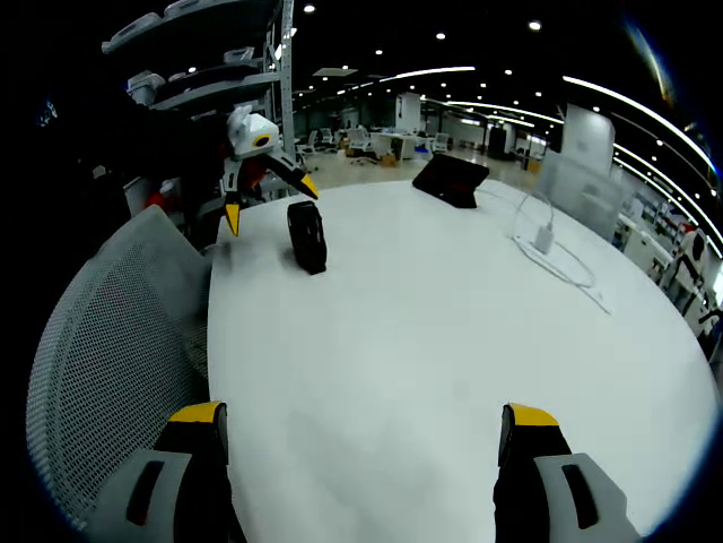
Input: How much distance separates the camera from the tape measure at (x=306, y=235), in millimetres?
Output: Approx. 320 millimetres.
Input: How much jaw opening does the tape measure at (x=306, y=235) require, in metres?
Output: Approx. 0.047 metres.
